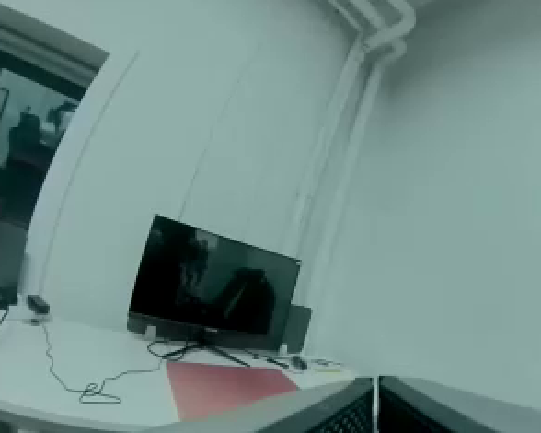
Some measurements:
Input: What depth does the camera see the spot at pixel (x=357, y=415) at? (Unit: m)
Output: 0.08 m
Input: Which is the closer of the two, the spot at pixel (x=299, y=380) or the spot at pixel (x=273, y=109)?
Output: the spot at pixel (x=299, y=380)
Input: Could you work out the distance between the spot at pixel (x=299, y=380) and the spot at pixel (x=197, y=39)? (Unit: m)
Output: 1.64 m
Input: Quick sanity check: the spot at pixel (x=197, y=39) more than 0.6 m out from the camera? Reply YES or NO.
Output: YES
